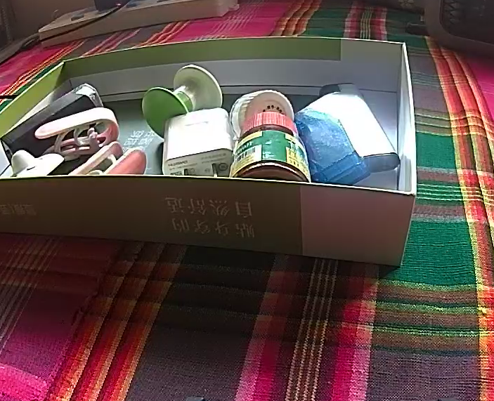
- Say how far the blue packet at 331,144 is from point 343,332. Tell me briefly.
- 0.082 m or so.
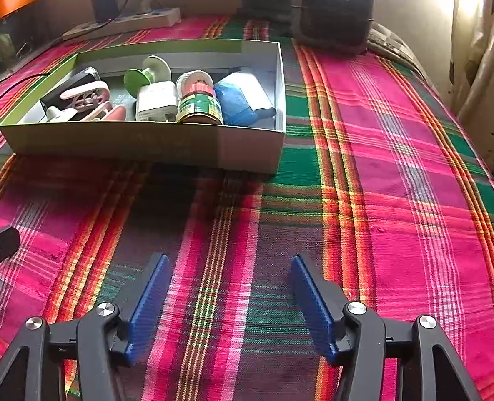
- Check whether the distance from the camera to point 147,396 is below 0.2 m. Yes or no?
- Yes
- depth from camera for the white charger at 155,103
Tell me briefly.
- It's about 0.170 m away.
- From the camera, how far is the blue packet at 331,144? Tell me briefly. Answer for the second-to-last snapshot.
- Somewhere near 0.181 m.
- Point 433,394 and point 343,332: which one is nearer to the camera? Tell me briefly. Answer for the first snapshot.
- Point 433,394, I think.
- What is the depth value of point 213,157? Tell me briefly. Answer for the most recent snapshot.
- Depth: 0.155 m.
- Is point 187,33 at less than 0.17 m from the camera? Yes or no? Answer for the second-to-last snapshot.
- No
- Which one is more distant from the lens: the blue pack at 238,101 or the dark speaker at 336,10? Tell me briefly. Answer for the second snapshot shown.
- The dark speaker lies farther out.
